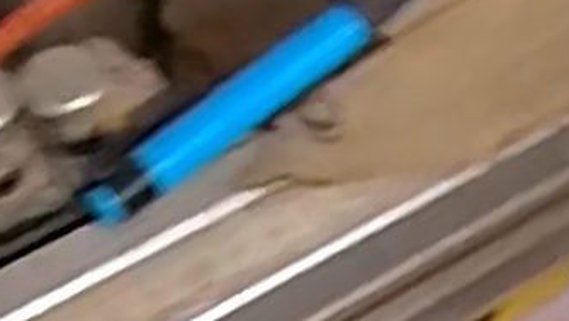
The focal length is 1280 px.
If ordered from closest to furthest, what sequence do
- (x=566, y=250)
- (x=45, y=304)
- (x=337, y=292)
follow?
(x=45, y=304) → (x=337, y=292) → (x=566, y=250)

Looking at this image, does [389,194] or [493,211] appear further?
[493,211]

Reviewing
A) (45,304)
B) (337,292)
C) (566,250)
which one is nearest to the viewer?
(45,304)

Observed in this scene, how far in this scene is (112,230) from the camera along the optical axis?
289mm

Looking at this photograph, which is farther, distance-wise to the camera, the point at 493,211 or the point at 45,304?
the point at 493,211

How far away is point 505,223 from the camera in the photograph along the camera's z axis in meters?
0.341

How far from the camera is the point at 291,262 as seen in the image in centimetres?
29.4

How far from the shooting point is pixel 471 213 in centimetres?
32.4

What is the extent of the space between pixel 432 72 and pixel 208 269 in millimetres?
73

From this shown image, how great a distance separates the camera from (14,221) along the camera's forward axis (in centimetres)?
29.1

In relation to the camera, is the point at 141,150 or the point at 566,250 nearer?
the point at 141,150

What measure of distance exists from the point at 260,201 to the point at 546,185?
0.087 m

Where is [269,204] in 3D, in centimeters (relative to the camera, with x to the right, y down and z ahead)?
(-0.3, 1.0, 29.3)

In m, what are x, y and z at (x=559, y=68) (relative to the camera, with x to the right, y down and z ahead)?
(0.067, -0.022, 0.309)

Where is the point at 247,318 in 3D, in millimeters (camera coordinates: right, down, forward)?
(-9, 36, 296)

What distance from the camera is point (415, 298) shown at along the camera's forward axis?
34.4 cm

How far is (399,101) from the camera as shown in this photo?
1.002 feet

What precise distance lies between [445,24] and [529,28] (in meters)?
0.021

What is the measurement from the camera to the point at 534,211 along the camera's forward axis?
13.67 inches

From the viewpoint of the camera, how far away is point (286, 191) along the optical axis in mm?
294

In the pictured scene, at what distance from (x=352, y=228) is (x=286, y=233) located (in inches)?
0.63

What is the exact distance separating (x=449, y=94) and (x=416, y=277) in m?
0.055

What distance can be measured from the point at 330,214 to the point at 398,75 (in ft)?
0.131
